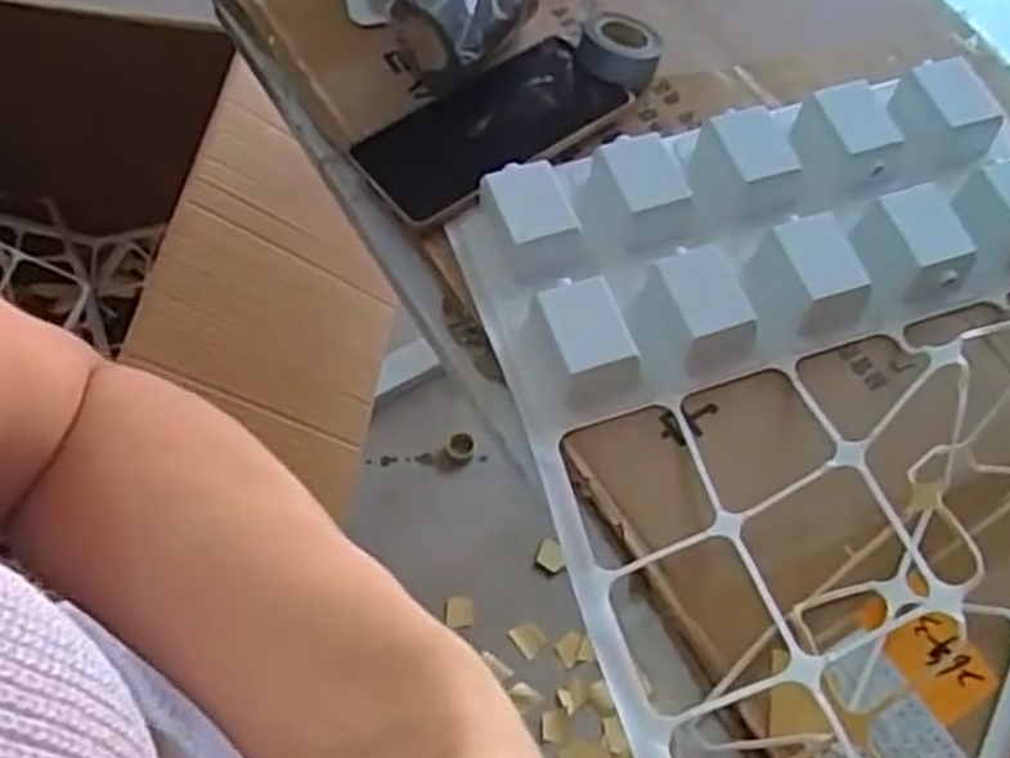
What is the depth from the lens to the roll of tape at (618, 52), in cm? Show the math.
Edges: (581, 34), (658, 65)
Actual span across the view ~ 5.2 cm
Span in pixels = sqrt((658 - 581)**2 + (65 - 34)**2) = 83 px
Focal length ~ 900 px
Depth = focal length * actual span / span in pixels = 900 * 5.2 / 83 = 56.4 cm
